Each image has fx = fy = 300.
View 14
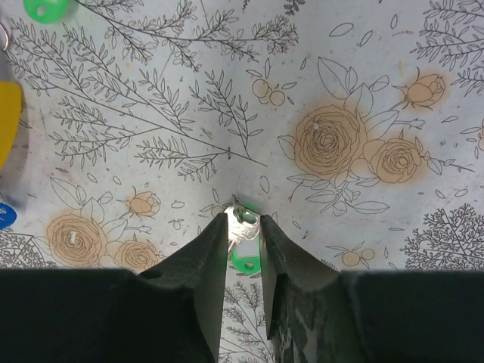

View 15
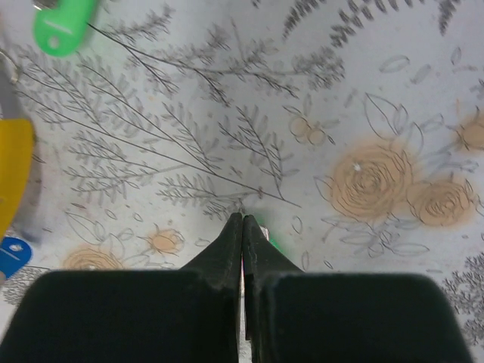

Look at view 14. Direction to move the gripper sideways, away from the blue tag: right.
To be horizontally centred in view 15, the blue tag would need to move right.
